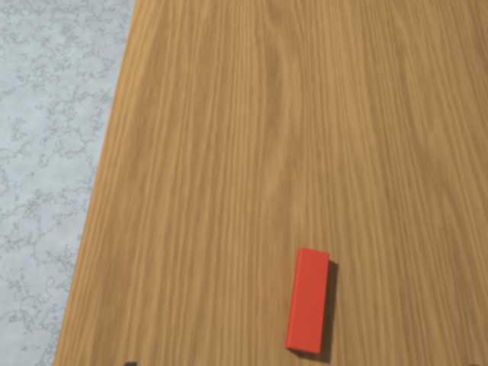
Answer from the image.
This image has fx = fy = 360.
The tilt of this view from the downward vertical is 25 degrees.
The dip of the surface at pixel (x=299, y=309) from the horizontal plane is 0 degrees.
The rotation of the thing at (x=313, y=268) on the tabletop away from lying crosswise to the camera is 79 degrees.
